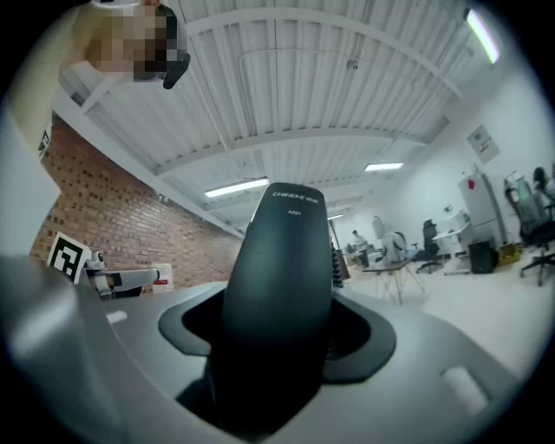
The telephone at x=282, y=287 appears at a camera distance of 0.074 meters.
From the lens, the surface at x=265, y=254 is about 0.083 meters away.
The 3D distance between the surface at x=265, y=254 and the surface at x=275, y=262 comes to 0.008 meters.
From the lens, the surface at x=275, y=262 is about 0.081 meters away.
The distance of the surface at x=234, y=323 from the telephone at x=282, y=287 is about 0.037 meters.
The surface at x=284, y=338 lies at a distance from the surface at x=283, y=288 of about 0.030 meters.
The surface at x=274, y=265 and the surface at x=316, y=316 sit about 0.041 meters from each other.
